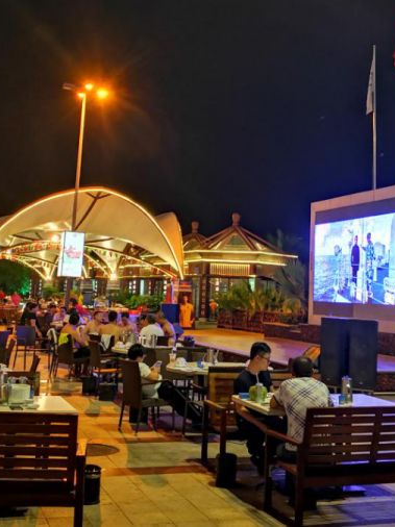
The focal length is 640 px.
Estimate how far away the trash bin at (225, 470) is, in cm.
529.3
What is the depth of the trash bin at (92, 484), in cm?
465.2
